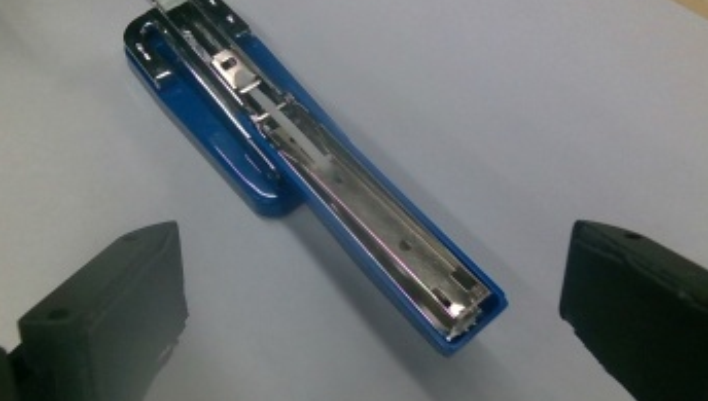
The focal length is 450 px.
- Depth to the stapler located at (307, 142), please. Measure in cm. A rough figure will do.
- Looks like 16 centimeters.
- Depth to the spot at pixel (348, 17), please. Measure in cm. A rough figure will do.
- Looks like 24 centimeters.
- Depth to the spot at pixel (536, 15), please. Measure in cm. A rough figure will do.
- Looks like 24 centimeters.
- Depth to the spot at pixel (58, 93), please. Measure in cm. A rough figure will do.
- Looks like 22 centimeters.
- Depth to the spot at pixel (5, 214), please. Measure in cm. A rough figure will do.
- Looks like 18 centimeters.
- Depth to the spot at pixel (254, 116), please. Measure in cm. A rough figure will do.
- Looks like 17 centimeters.
